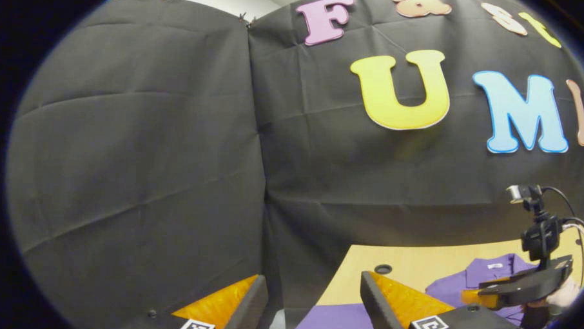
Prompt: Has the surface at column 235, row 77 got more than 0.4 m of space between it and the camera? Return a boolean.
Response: true

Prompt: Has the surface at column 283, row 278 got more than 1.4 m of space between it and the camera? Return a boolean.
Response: false

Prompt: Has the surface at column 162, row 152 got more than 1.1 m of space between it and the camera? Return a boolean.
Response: false

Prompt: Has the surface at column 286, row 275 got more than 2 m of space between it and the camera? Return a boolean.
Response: false

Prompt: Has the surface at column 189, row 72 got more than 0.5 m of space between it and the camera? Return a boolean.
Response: true

